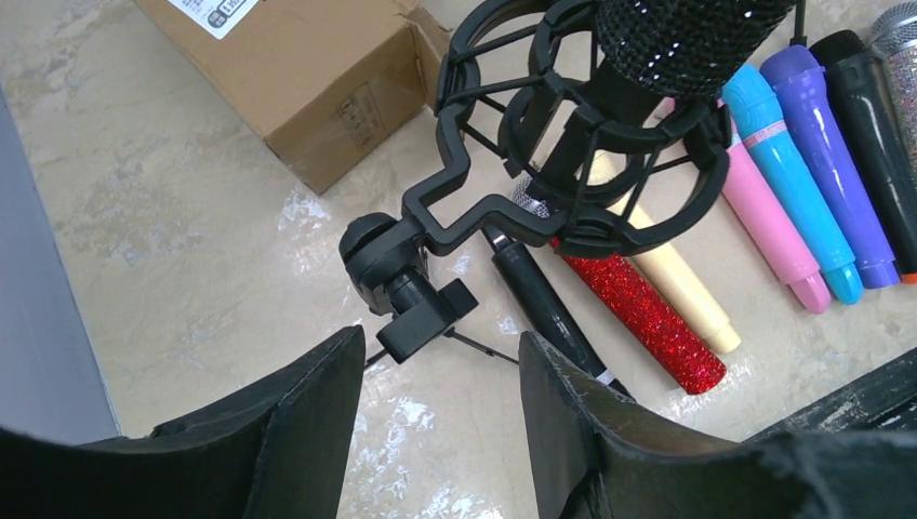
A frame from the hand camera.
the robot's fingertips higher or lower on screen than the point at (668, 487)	higher
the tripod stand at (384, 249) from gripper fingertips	2 inches
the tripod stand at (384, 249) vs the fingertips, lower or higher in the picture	higher
